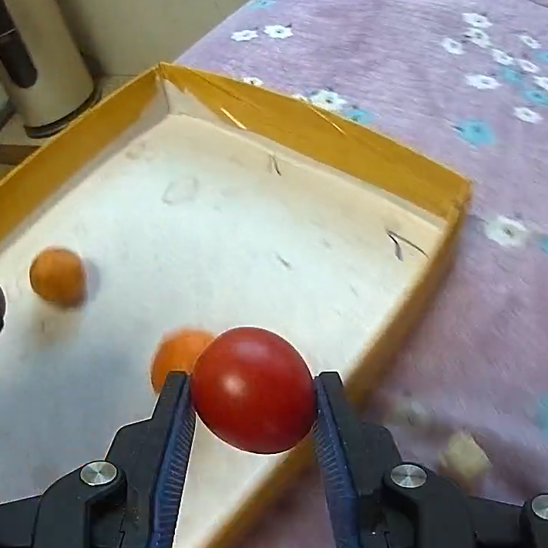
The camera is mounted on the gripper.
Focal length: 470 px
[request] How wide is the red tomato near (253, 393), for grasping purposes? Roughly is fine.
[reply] Best guess: 3 cm.
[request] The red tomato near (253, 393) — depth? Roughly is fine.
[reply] About 10 cm.
